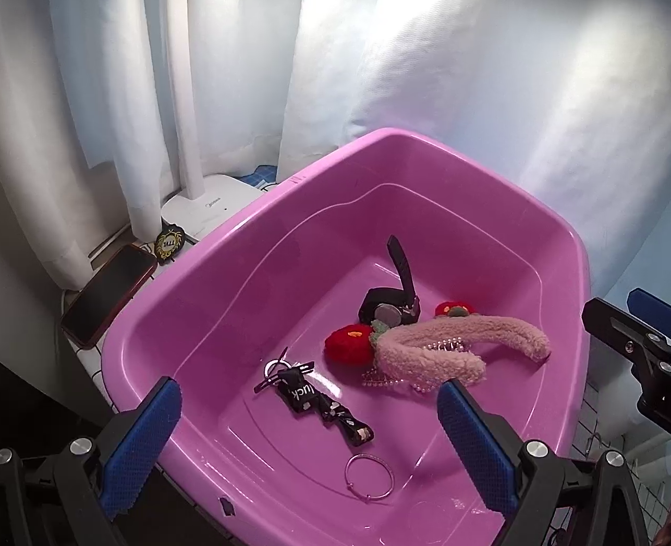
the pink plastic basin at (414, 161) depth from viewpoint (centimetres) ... 33
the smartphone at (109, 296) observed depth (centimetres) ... 34
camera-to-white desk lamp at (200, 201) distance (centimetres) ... 45
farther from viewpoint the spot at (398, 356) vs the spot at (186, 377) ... spot at (398, 356)
